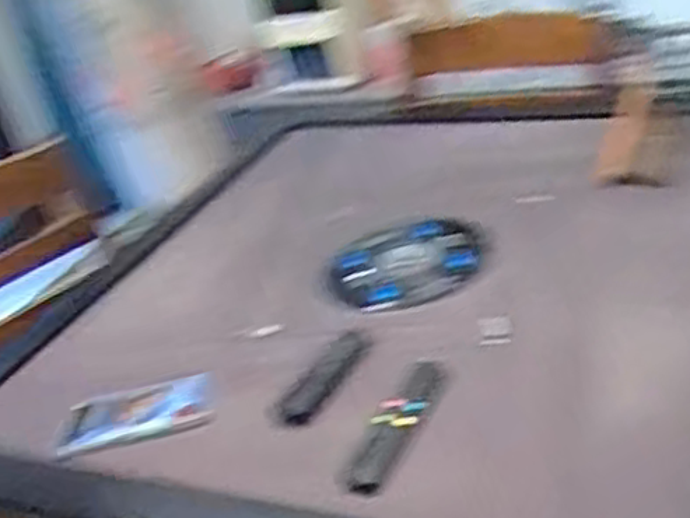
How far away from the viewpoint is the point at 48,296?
5.679ft

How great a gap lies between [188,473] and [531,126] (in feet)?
2.988

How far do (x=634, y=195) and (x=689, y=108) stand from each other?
29.4 centimetres

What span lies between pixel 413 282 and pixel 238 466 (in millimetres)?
362

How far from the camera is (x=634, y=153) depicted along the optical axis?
1.260 meters

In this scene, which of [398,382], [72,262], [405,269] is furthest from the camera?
[72,262]

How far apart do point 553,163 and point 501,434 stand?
629 mm

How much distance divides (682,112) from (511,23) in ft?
2.586

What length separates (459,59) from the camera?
82.12 inches

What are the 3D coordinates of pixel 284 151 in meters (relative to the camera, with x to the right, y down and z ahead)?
(-0.109, -0.196, 1.636)

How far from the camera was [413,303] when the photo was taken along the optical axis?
110.0cm

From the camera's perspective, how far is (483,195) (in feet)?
4.380

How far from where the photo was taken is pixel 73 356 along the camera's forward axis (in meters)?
1.227

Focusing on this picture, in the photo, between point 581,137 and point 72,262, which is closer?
point 581,137

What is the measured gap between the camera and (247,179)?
1.663 metres

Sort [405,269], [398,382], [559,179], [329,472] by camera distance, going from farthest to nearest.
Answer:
[559,179], [405,269], [398,382], [329,472]

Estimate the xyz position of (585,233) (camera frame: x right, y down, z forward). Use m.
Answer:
(0.320, -0.034, 1.158)

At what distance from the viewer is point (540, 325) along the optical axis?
39.46 inches

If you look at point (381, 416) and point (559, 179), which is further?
point (559, 179)

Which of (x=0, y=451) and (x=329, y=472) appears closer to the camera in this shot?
(x=329, y=472)

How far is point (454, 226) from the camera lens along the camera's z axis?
1229 mm

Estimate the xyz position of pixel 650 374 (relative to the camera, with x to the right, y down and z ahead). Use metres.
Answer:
(0.309, 0.117, 0.877)

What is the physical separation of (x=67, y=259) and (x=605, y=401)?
1.179 metres
